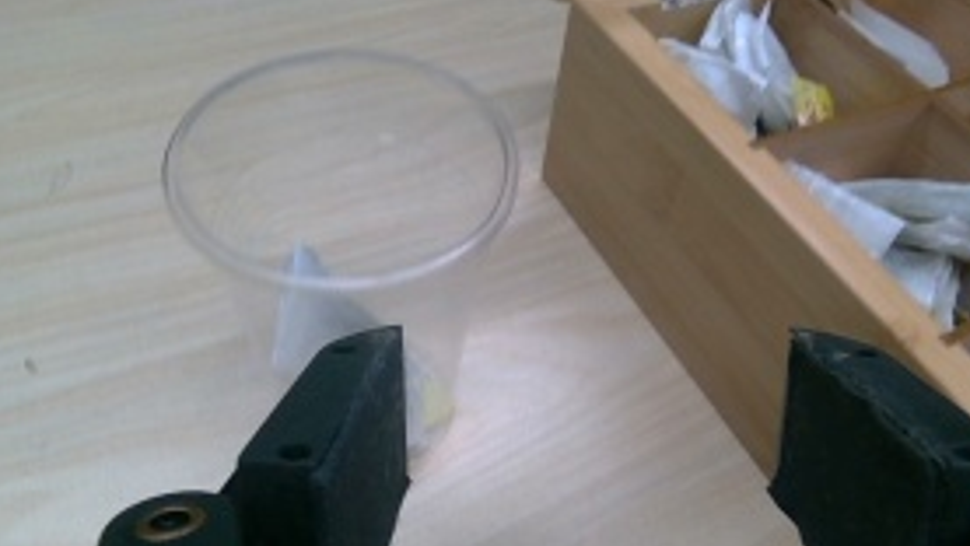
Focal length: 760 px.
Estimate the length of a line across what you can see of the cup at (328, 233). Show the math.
True size ≈ 6.2 cm
Opposite edges: (161, 185), (467, 274)
Apparent size = √((467 - 161)² + (274 - 185)²) = 319 px
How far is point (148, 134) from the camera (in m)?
0.29
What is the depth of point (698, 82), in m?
0.22
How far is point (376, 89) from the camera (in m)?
0.18
